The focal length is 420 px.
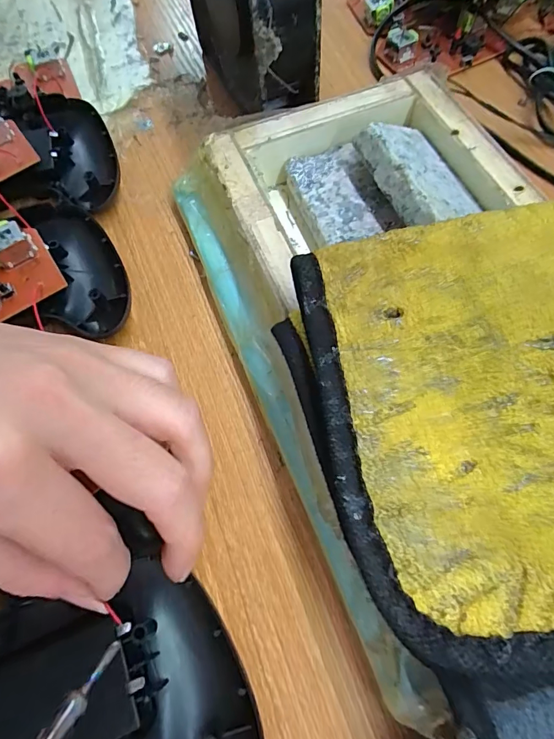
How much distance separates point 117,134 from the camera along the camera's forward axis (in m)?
0.267

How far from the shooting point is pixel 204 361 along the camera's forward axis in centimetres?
21.1

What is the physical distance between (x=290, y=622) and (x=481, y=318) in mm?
136

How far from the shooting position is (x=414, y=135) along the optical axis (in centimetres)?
21.2

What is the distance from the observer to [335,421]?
13.7cm

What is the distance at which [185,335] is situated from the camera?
218 mm

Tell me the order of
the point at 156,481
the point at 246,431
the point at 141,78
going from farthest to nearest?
1. the point at 141,78
2. the point at 246,431
3. the point at 156,481

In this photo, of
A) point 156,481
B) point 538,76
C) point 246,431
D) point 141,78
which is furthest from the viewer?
point 141,78

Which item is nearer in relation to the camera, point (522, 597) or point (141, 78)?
point (522, 597)

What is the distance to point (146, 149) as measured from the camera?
0.868 feet

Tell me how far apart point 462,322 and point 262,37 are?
175 millimetres

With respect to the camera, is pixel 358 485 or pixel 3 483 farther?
pixel 358 485

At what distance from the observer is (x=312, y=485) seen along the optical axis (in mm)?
174

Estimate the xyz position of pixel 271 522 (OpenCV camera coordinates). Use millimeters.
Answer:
(-2, 64, 185)

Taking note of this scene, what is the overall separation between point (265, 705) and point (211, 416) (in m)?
0.109

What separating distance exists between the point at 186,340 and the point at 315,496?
100 mm

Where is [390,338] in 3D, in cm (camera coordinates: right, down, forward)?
(4.0, -1.2, 14.7)

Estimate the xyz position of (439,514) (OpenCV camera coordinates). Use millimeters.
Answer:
(49, 43, 128)

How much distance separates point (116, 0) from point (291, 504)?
15.65 inches

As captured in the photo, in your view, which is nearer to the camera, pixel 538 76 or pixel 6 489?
pixel 6 489

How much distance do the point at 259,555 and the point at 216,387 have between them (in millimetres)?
76

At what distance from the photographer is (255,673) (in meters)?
0.168

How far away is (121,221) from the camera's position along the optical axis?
243mm
